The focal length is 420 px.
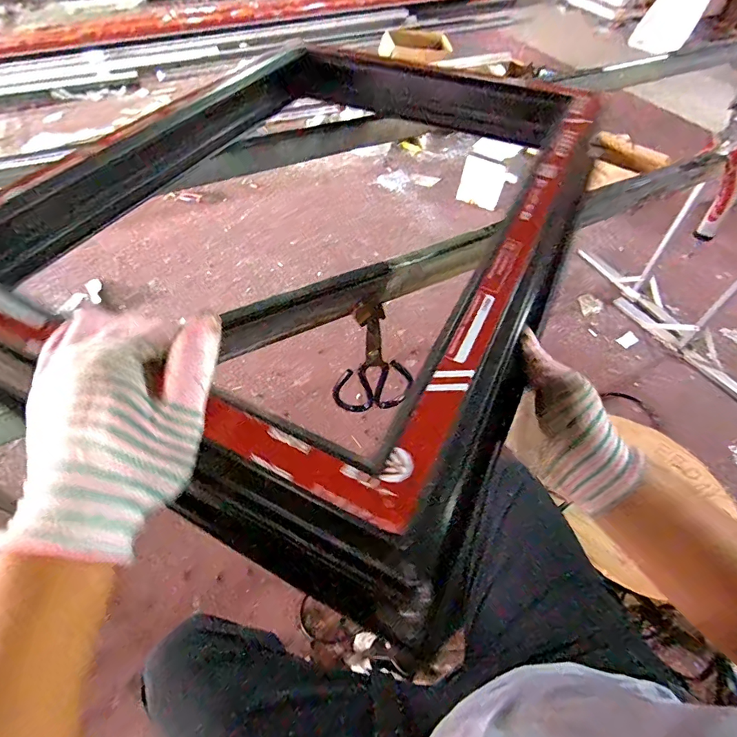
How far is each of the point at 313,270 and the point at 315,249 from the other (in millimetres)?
119

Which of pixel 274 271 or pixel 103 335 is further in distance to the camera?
pixel 274 271

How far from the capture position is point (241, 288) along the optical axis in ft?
5.835

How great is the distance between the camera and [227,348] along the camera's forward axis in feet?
1.424

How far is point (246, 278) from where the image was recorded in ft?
5.866

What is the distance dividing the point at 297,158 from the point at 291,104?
88mm

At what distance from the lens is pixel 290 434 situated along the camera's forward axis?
9.74 inches

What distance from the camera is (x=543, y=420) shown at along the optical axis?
0.328m

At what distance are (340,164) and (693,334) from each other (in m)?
1.816

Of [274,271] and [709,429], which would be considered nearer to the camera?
[709,429]

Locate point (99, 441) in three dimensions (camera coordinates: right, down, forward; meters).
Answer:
(-0.139, 0.038, 0.216)

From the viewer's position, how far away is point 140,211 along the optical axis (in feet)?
6.624

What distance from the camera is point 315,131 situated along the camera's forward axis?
30.27 inches

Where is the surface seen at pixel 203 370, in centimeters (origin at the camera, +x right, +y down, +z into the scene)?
(-9.2, 0.1, 23.5)

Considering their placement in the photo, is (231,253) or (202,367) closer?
(202,367)

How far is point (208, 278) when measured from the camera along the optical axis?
180.0cm

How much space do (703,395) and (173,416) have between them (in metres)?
1.789

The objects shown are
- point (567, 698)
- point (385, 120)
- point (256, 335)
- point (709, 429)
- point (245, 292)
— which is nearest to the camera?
point (567, 698)

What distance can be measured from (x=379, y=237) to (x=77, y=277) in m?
1.397

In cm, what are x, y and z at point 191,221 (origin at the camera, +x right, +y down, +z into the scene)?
(-88.3, -73.2, 209.1)

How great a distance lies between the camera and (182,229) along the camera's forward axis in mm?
2066

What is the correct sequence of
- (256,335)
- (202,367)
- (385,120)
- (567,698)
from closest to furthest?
(202,367) → (567,698) → (256,335) → (385,120)

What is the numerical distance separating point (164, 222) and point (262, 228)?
470 millimetres
